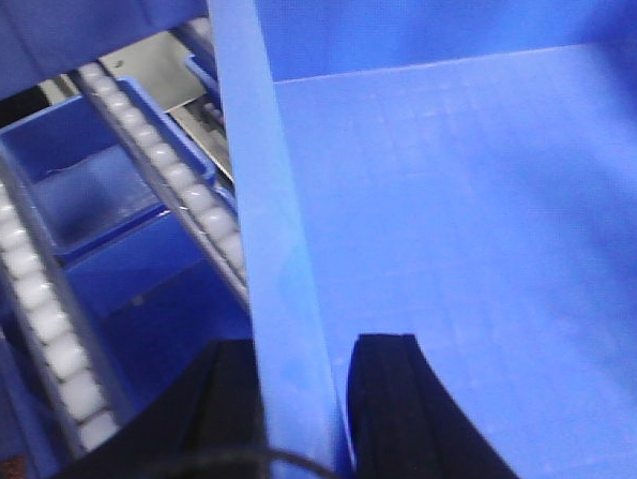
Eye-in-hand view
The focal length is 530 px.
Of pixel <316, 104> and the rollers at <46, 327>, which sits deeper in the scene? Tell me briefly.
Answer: That would be the rollers at <46, 327>.
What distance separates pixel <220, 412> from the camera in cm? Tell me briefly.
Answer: Somewhere near 9.1cm.
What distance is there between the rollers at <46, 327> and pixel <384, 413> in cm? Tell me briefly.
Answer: roughly 39.7cm
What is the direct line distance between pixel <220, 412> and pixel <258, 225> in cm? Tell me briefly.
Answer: The distance is about 4.3cm.
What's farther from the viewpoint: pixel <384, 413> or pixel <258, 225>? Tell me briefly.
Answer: I think pixel <258, 225>.
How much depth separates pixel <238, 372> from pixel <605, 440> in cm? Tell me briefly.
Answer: Just about 16.7cm.
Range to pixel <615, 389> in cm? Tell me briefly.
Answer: 27.5cm.
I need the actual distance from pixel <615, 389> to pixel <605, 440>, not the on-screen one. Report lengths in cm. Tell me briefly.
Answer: Roughly 2.6cm.
